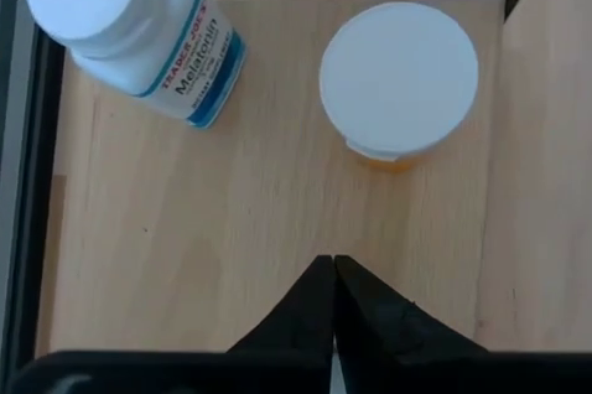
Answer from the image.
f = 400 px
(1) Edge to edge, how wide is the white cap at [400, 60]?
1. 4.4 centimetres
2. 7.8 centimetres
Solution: 1
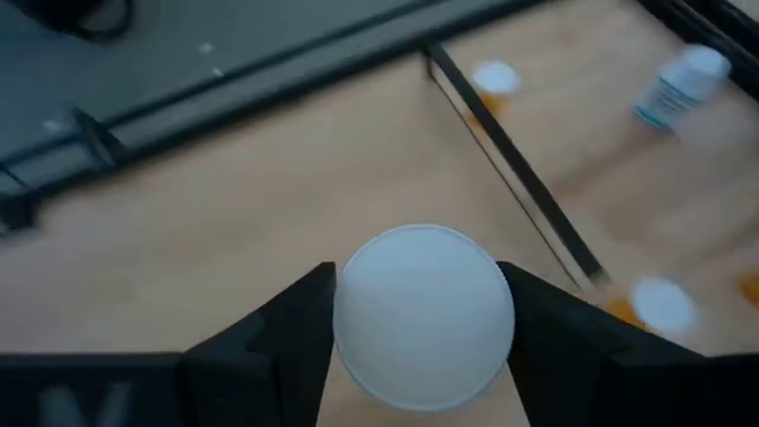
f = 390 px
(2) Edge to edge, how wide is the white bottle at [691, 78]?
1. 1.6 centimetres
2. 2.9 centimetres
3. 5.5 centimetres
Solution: 3
